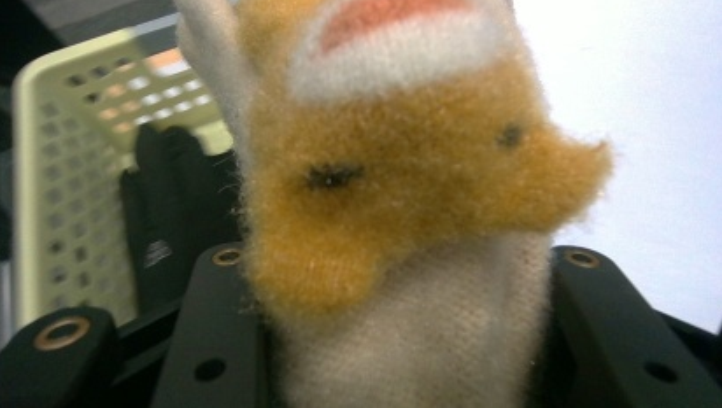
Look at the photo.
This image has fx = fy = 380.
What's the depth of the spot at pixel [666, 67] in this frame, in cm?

29.6cm, roughly.

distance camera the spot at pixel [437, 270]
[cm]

It's roughly 6.1cm from the lens.

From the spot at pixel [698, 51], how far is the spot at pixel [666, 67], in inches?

Approximately 1.3in.

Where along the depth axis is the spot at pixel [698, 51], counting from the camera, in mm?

Roughly 301mm.

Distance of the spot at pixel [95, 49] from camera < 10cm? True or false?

False.

